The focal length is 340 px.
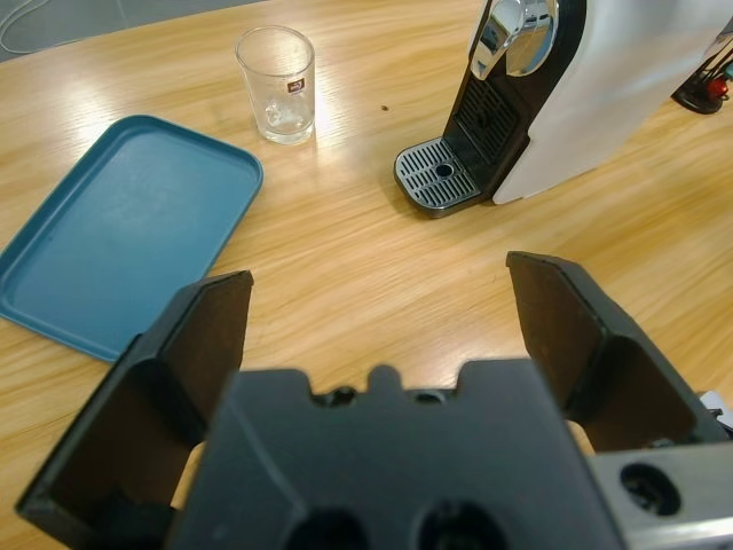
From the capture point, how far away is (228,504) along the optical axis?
0.137 feet

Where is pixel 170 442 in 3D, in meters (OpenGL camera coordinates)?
(-0.048, -0.034, -0.080)

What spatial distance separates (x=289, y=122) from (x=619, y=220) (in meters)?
0.397

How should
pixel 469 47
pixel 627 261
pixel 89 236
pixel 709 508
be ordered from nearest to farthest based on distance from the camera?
1. pixel 709 508
2. pixel 89 236
3. pixel 627 261
4. pixel 469 47

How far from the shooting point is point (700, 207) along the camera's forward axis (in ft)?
1.418

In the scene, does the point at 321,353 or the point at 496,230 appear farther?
the point at 496,230

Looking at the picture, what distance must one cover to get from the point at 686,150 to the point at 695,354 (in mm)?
307

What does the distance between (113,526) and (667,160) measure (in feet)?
2.086

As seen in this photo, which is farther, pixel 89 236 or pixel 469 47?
pixel 469 47

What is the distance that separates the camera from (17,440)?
25.4 centimetres

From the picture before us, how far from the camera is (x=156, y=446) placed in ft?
0.247

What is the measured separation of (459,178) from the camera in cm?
36.5

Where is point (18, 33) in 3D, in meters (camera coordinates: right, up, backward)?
(-1.552, 1.149, -1.361)

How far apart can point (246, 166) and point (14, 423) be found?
0.301m

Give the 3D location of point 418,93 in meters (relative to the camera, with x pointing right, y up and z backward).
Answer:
(0.058, 0.264, -0.440)

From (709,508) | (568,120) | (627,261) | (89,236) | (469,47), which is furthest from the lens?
(469,47)

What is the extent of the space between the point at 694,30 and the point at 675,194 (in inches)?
9.60

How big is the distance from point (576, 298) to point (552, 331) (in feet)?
0.047

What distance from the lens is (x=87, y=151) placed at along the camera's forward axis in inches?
13.22

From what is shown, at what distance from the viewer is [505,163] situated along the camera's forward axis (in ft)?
1.056

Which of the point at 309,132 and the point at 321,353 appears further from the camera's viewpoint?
the point at 309,132

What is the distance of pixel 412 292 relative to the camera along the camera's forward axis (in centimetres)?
34.0

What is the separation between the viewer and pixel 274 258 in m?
0.334
